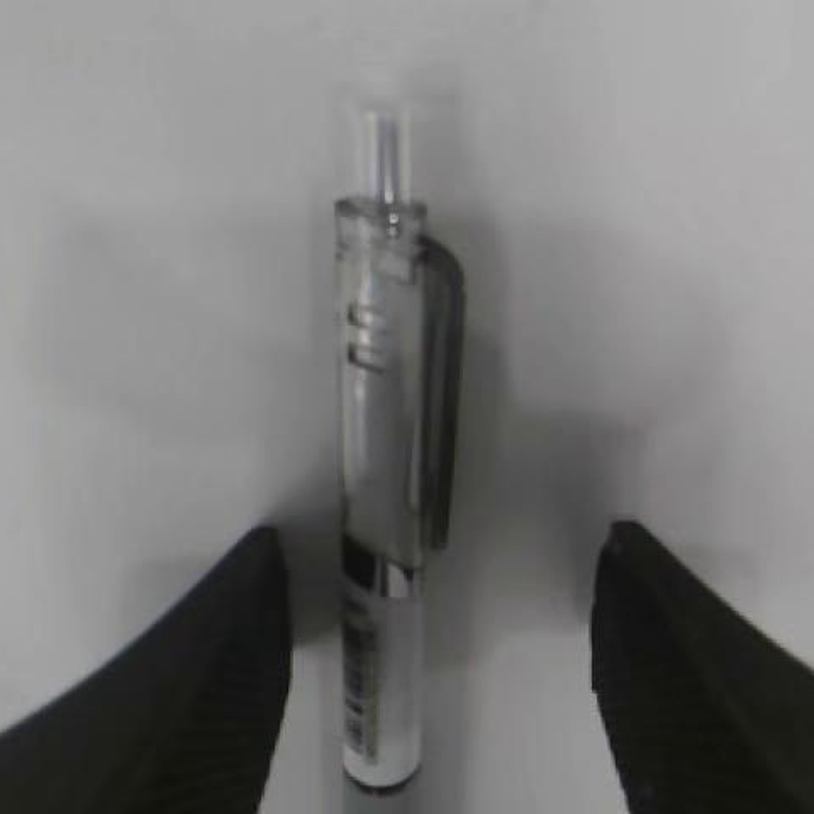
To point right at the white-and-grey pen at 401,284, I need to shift 0.4 centimetres to the left and 4.3 centimetres up.
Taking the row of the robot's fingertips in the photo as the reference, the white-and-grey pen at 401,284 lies above it.
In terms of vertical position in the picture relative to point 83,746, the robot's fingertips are further up.
